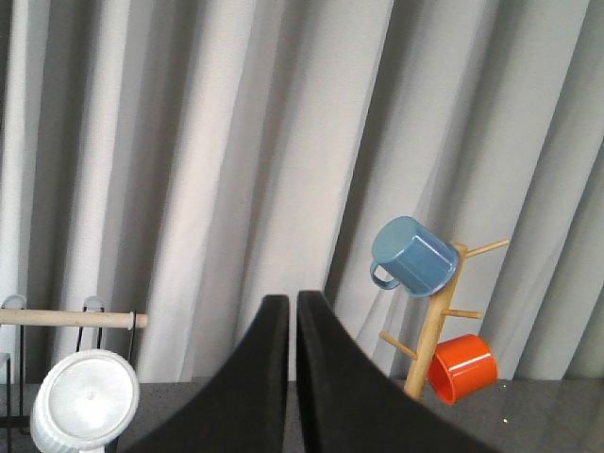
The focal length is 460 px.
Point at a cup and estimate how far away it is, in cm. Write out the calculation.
Pixel: (418, 260)
Opposite edges: (375, 237), (443, 285)
Size in the image = √((443 − 375)² + (285 − 237)²) = 83 px
Real size ≈ 9.5 cm
Depth = focal length × real size ÷ size in the image = 460 × 9.5 ÷ 83 = 52.7 cm
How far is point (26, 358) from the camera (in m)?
0.532
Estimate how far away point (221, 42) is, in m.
0.513
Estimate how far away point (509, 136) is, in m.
0.678
